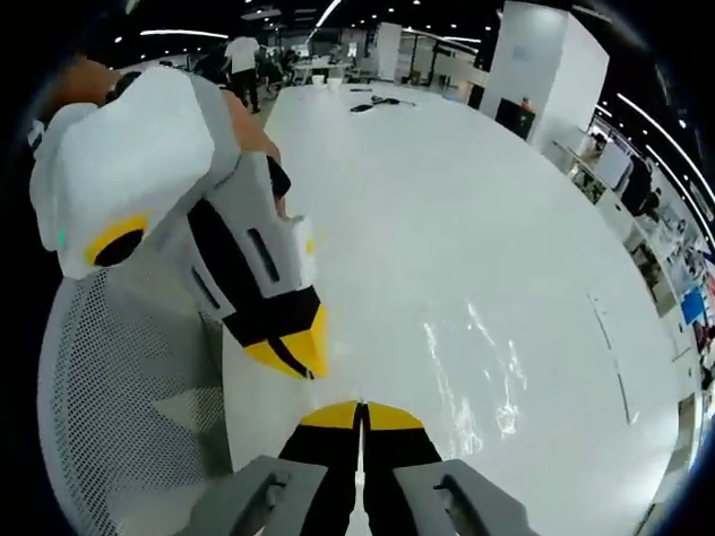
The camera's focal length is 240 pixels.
<question>Compute the depth of point (394, 171) in camera coordinates. No need to be exact. Answer in a sentence.</question>
<answer>Point (394, 171) sits 43 centimeters from the camera.</answer>
<question>If I'm looking through this camera, how far away is the desk located at (449, 200)? No need to be exact. Answer in a sentence.</question>
<answer>In camera coordinates, the desk located at (449, 200) has a depth of 38 centimeters.</answer>
<question>Who is nearer to the camera, point (489, 446) or point (295, 127)? Answer in a sentence.</question>
<answer>Measured from the camera, the closer of point (489, 446) and point (295, 127) is point (489, 446).</answer>
<question>What's the distance to point (524, 244) from the camera position? No need to be exact. Answer in a sentence.</question>
<answer>The image puts point (524, 244) at a depth of 34 centimeters.</answer>
<question>Give the depth of point (377, 415) relative to the camera. No need to be exact. Answer in a sentence.</question>
<answer>The distance between the lens and point (377, 415) is 8 centimeters.</answer>
<question>how far away is point (522, 259) from the camera in this shot
No need to be exact. Answer in a sentence.</question>
<answer>The range from the camera to point (522, 259) is 32 centimeters.</answer>
<question>Give me the depth of point (532, 121). No need to be exact. Answer in a sentence.</question>
<answer>In camera coordinates, point (532, 121) has a depth of 148 centimeters.</answer>
<question>how far between point (524, 244) and the desk located at (449, 200)
No need to be exact. Tell me briefly.</question>
<answer>Straight-line distance, point (524, 244) to the desk located at (449, 200): 15 centimeters.</answer>
